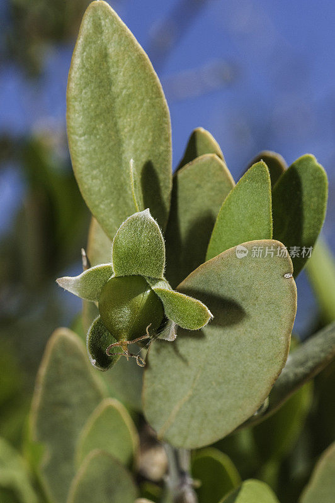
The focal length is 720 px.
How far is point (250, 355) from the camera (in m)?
0.12
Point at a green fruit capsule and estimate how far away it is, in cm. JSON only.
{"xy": [129, 307], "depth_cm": 10.7}
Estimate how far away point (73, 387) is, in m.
0.15
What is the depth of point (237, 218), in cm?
11.3
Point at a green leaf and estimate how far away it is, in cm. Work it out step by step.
Position in the image: (222, 349)
Endpoints: (173, 444), (281, 244)
Apparent span = sqrt((281 - 173)^2 + (444 - 244)^2) = 227 px
Actual span: about 3.7 cm
Depth = focal length * actual span / apparent span = 720 * 3.7 / 227 = 11.7 cm
